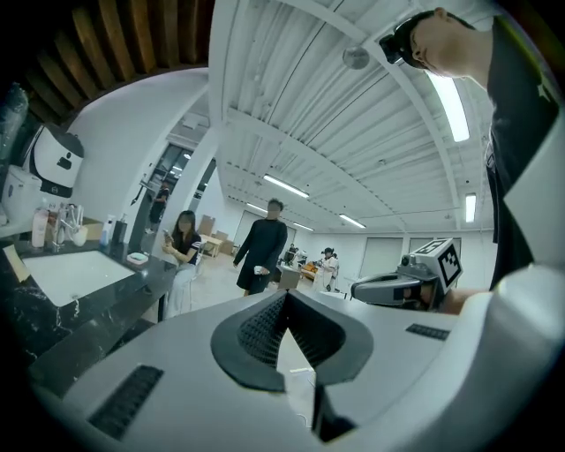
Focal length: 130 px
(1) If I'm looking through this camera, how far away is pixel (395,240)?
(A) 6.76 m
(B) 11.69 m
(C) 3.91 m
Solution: C
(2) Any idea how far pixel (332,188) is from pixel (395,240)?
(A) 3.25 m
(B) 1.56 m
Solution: A
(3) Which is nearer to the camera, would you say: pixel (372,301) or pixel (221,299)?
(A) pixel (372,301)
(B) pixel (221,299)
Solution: A
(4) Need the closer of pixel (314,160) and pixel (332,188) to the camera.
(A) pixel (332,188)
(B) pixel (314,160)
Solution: B
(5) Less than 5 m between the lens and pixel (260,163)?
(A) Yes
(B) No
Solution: A
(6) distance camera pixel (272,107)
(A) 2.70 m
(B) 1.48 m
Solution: B
